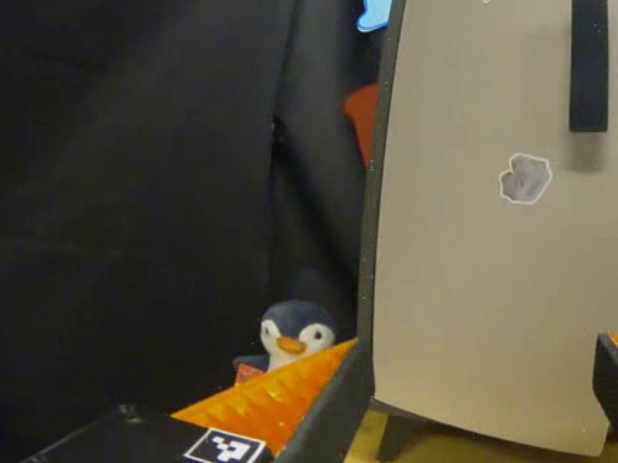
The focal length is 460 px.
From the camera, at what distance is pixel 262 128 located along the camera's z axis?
3.786 feet

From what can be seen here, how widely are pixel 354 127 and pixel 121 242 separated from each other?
657 mm

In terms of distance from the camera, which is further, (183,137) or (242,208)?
(242,208)

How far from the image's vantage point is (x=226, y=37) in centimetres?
99.2

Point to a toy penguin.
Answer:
[287, 331]

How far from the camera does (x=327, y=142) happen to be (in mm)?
1147

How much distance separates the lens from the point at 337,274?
121.1 cm

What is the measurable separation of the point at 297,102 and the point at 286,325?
75.6 centimetres

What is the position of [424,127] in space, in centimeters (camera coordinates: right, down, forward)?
(10.1, -10.6, 39.3)

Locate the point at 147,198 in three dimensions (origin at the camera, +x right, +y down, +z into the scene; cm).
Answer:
(-33.7, -5.7, 89.7)

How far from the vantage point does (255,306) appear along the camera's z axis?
3.844 feet

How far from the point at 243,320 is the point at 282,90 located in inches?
26.32

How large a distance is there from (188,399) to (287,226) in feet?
1.876

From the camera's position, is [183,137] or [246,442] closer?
[246,442]

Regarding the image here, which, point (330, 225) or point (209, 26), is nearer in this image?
point (209, 26)

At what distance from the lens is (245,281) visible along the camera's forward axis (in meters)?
1.145

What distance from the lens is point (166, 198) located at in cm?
93.5

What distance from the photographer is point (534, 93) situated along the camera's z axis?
31.5 centimetres
